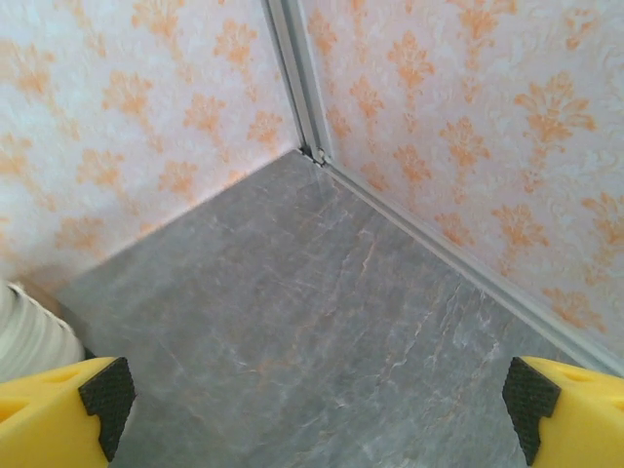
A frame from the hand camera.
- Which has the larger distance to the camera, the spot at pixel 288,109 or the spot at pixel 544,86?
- the spot at pixel 288,109
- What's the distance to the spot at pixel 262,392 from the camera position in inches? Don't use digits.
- thirteen inches
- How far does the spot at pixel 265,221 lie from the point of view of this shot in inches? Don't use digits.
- nineteen inches
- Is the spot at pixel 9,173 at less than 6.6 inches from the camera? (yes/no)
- no
